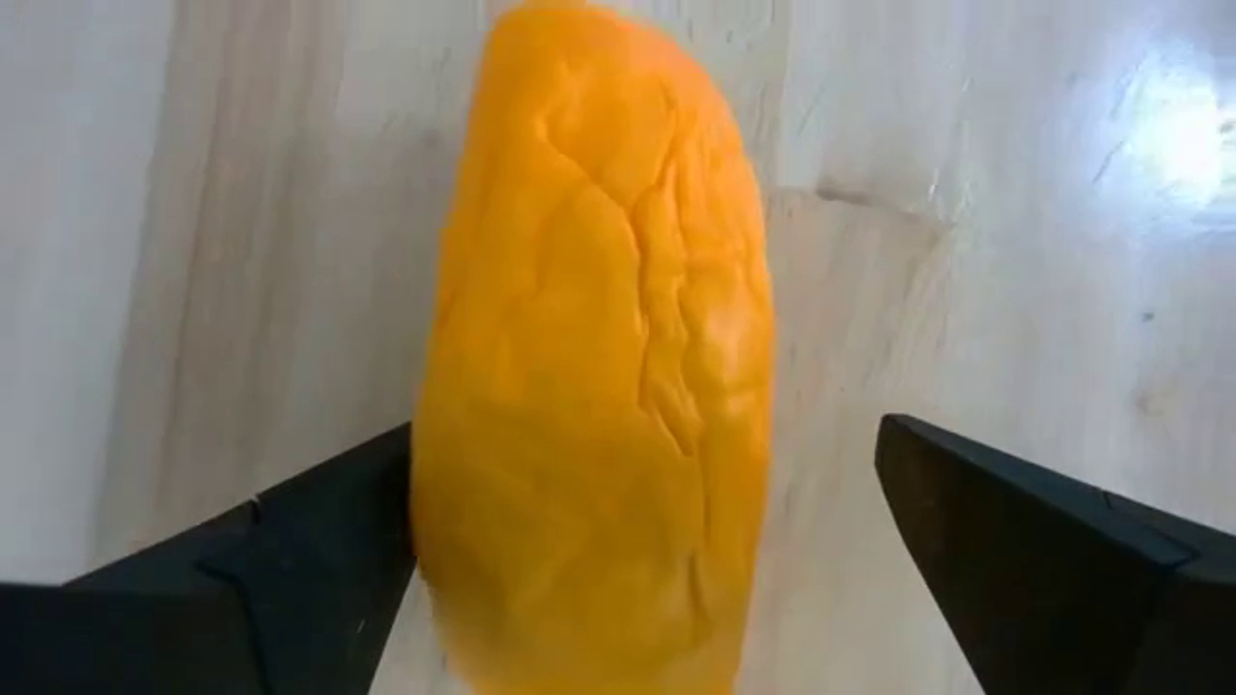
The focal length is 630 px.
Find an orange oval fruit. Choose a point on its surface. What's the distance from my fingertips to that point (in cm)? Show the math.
Where the fingertips would meet: at (675, 449), depth ≈ 10.9 cm
Orange oval fruit: at (601, 348), depth ≈ 7.6 cm
Ahead = object depth − fingertip depth = 7.6 − 10.9 = -3.3 cm
Right of the fingertips ≈ -1.2 cm
Down from the fingertips ≈ -1.8 cm
Total distance = √(ahead² + right² + down²) = √((-3.3)² + (-1.2)² + (-1.8)²) = 3.9 cm
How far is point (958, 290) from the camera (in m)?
0.139
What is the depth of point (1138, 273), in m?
0.148
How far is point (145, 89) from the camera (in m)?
0.114
